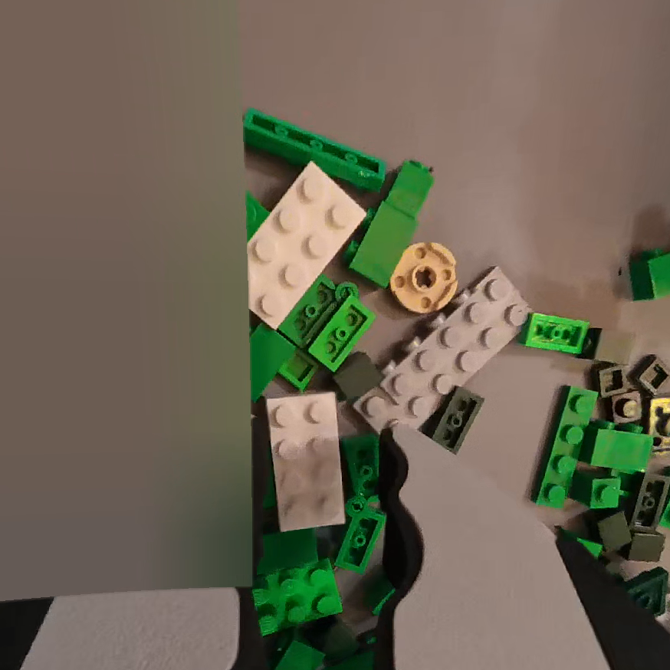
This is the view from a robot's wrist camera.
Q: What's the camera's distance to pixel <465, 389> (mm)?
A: Pixel <465, 389> appears at a camera distance of 152mm.
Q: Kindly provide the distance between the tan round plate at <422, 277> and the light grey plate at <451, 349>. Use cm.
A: In the real scene, the tan round plate at <422, 277> and the light grey plate at <451, 349> are separated by 1.8cm, point to point.
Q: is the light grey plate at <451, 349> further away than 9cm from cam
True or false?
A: true
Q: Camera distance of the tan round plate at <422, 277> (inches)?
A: Along the camera's viewing axis, the tan round plate at <422, 277> is 6.1in out.
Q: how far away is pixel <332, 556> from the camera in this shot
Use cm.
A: The camera is separated from pixel <332, 556> by 15.1cm.
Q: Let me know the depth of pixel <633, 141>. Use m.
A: In camera coordinates, pixel <633, 141> has a depth of 0.165m.
